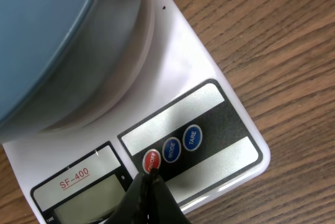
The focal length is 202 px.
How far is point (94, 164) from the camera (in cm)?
12.7
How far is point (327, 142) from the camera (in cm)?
12.0
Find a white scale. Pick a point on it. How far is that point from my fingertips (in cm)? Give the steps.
Where the fingertips would meet: at (149, 184), depth: about 9.5 cm
White scale: at (219, 131), depth: about 11.6 cm
Ahead = object depth - fingertip depth = 11.6 - 9.5 = 2.1 cm
Right of the fingertips: about 4.0 cm
Down from the fingertips: about -2.3 cm
Total distance = sqrt(ahead^2 + right^2 + down^2) = sqrt(2.1^2 + 4.0^2 + (-2.3)^2) = 5.1 cm
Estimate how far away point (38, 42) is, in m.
0.122
